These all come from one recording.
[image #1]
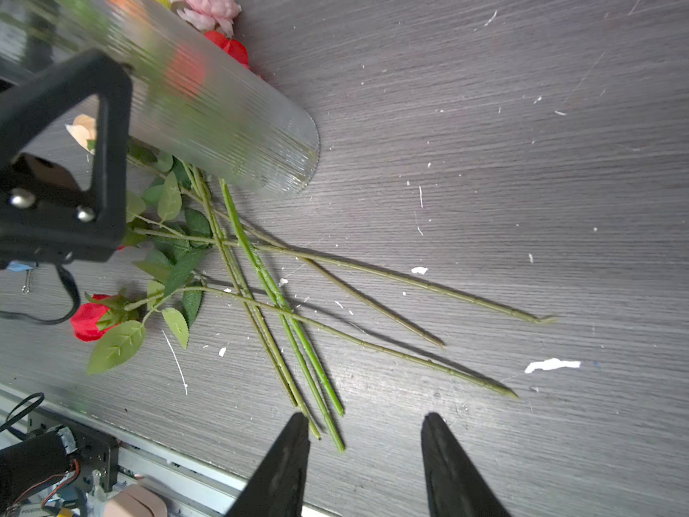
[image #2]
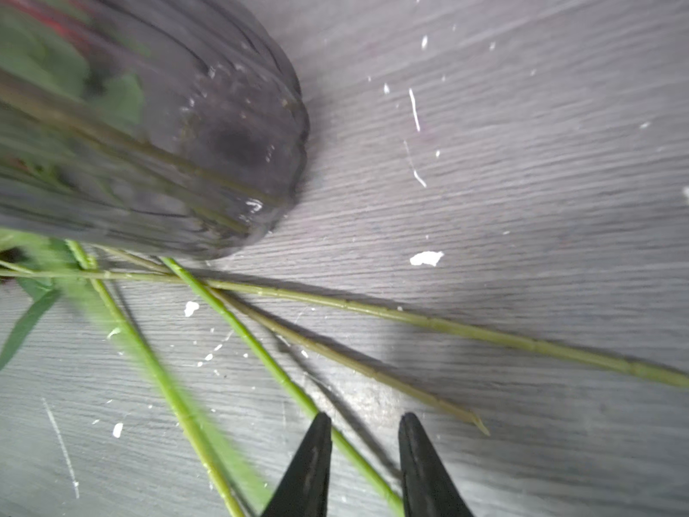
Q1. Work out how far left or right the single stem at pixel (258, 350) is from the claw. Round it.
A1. 5 cm to the left

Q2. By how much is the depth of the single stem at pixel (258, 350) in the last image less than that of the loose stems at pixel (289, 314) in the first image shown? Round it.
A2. 12 cm

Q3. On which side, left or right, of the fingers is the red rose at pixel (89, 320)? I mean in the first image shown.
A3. left

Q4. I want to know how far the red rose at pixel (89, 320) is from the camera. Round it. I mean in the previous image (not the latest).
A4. approximately 32 cm

